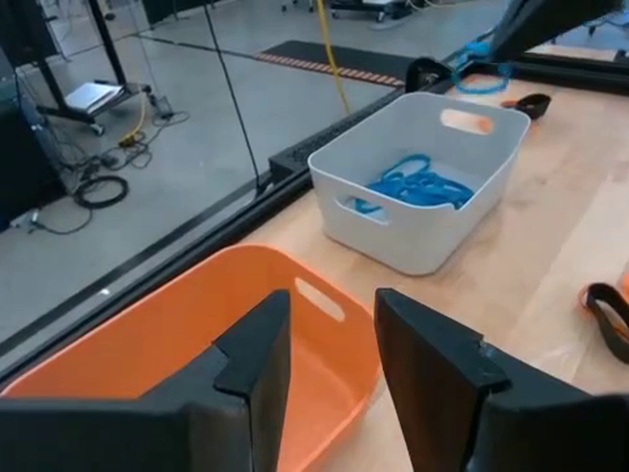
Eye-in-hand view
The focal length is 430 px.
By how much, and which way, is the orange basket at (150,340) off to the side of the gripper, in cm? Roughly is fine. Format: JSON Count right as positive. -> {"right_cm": -11}
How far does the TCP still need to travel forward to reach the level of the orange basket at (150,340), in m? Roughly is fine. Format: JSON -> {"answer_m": 0.15}
